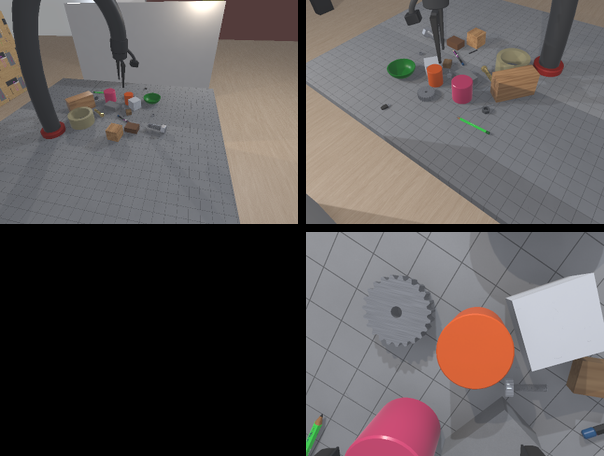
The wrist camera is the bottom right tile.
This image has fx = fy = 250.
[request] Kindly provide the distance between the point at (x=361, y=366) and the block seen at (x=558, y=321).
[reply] Around 0.156 metres, point to point.
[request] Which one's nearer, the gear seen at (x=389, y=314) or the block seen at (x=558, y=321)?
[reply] The block is closest.
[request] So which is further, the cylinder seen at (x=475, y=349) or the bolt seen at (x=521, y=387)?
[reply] the bolt
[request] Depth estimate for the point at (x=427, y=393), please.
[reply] 0.205 metres.
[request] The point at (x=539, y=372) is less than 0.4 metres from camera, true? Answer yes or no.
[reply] Yes.
